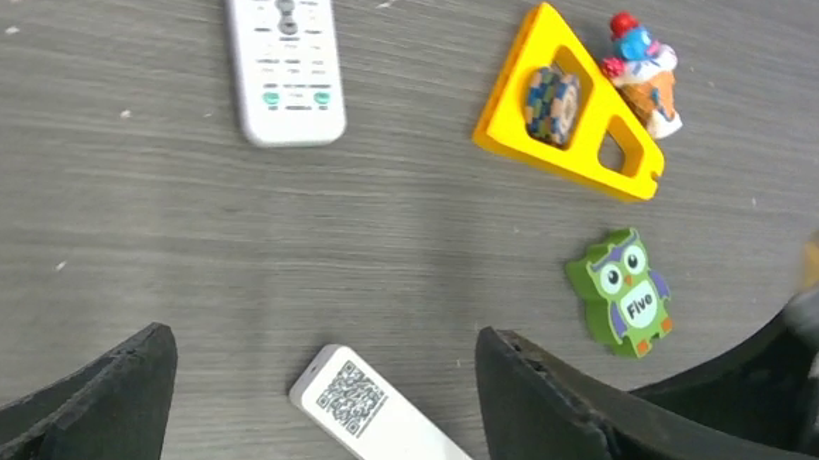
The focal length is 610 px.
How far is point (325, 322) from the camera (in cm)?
30.3
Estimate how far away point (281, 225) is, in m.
0.298
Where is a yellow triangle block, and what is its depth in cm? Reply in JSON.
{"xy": [548, 45], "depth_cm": 35.3}
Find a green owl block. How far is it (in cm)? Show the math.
Position in the image: (623, 291)
Edge pixels: (594, 246), (650, 347)
Size in the image = √((650 − 594)² + (347 − 246)²) = 115 px
Physical size ≈ 7.0 cm
Depth = focal length × physical size ÷ size in the image = 610 × 7.0 ÷ 115 = 37.1 cm
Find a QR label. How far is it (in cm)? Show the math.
Position in the image: (353, 398)
Edge pixels: (332, 381), (373, 418)
Size in the image = √((373 − 332)² + (418 − 381)²) = 55 px
Physical size ≈ 2.7 cm
Depth = focal length × physical size ÷ size in the image = 610 × 2.7 ÷ 55 = 29.9 cm
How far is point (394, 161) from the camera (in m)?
0.325
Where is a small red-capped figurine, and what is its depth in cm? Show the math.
Position in the image: (640, 67)
Edge pixels: (610, 23), (680, 117)
Size in the image = √((680 − 610)² + (117 − 23)²) = 117 px
Physical size ≈ 7.4 cm
Depth = focal length × physical size ÷ size in the image = 610 × 7.4 ÷ 117 = 38.6 cm
